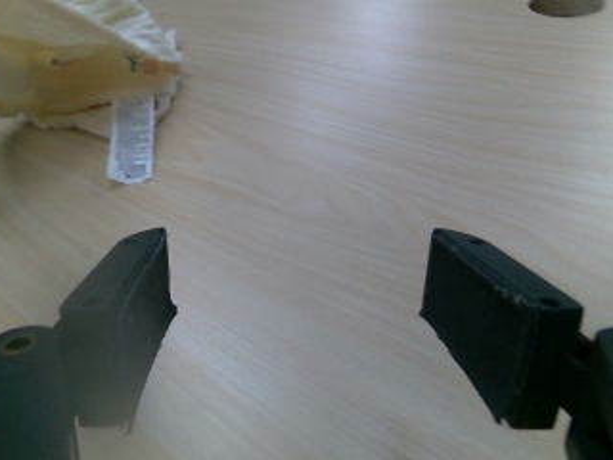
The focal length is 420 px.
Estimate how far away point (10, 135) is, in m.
0.33
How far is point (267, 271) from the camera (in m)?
0.19
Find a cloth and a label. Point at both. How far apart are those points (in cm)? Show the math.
Cloth: at (41, 58), depth ~ 26.2 cm
Label: at (129, 148), depth ~ 27.4 cm
Offset across the image ~ 7.6 cm
Depth offset = 27.4 - 26.2 = 1.2 cm
Straight-line distance = sqrt(offset across the image**2 + depth offset**2) = sqrt(7.6**2 + 1.2**2) = 7.7 cm
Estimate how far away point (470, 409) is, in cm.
13.9
